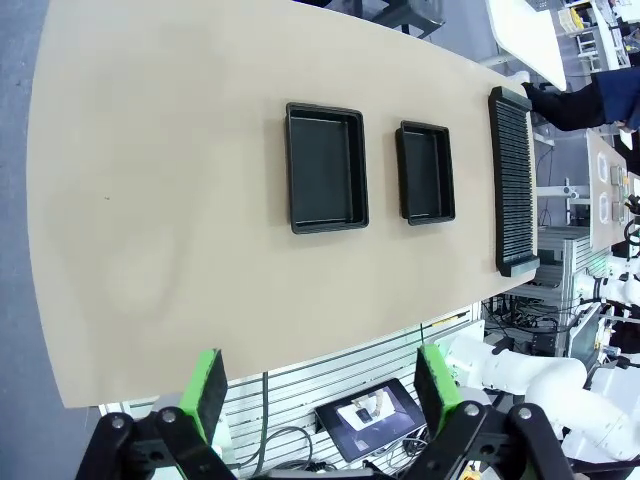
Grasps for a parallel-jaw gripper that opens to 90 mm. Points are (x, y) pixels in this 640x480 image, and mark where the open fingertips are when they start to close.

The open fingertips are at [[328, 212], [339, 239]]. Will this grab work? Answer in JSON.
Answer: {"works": true}

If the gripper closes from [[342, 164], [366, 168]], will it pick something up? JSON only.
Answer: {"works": true}

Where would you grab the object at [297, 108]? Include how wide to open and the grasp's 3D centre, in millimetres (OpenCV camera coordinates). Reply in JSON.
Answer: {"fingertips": [[274, 188], [299, 185]], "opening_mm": 42, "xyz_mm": [-48, -85, 524]}

